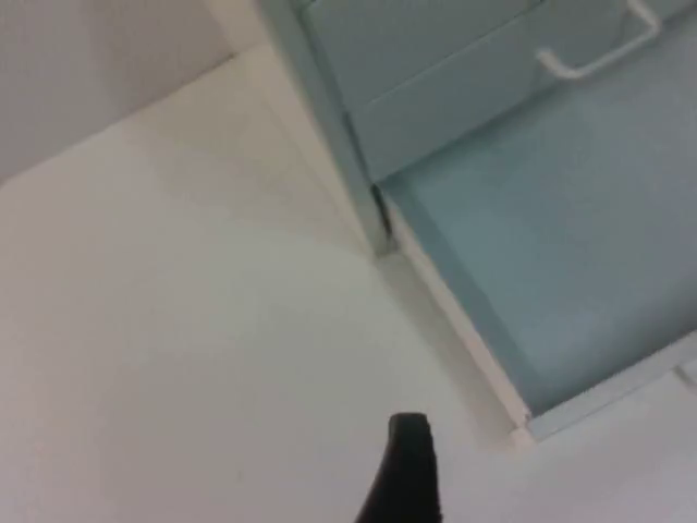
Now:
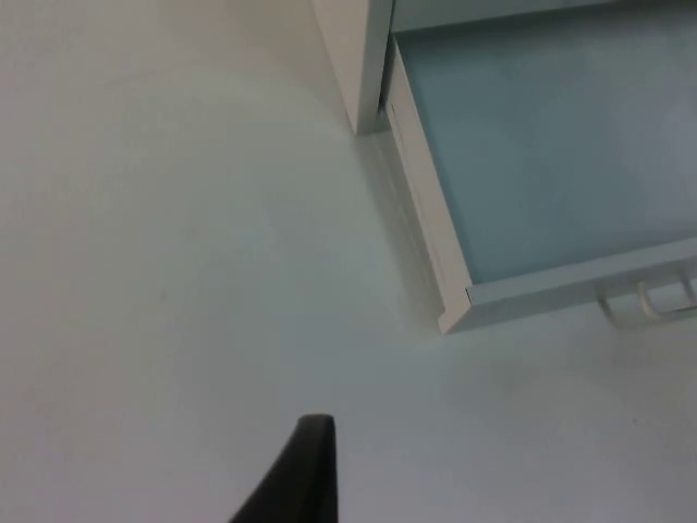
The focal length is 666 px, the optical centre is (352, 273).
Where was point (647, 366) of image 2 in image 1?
out of view
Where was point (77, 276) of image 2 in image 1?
[164, 451]
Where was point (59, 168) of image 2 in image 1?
[128, 345]
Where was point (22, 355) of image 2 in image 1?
out of view
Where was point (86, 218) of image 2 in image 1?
[161, 390]
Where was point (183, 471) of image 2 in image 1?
out of view
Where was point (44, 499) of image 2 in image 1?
out of view
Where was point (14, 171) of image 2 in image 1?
[90, 358]
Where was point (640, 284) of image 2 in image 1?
out of view
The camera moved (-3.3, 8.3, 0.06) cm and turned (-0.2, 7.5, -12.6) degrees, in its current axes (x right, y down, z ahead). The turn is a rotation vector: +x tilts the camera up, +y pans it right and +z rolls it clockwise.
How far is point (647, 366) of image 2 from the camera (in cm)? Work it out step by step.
Match in image 1: out of view, so can't triangulate
Depth ≈ 44.4 cm
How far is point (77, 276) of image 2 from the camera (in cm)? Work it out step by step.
Match in image 1: (164, 451)
Lens distortion: small
Without the rotation = (164, 451) rotated by (0.2, -7.5, 12.6) degrees = (30, 400)
Disparity in y = 400 − 276 = 124 px
Pixels from centre = 400 − 273 = 127 px
Depth = (focal length × move down − pixels from centre × move ahead) / disparity = (666 × 8.3 − 127 × 0.06) / 124 = (5527.8 − 7.62) / 124 = 5520.18 / 124 = 44.5 cm
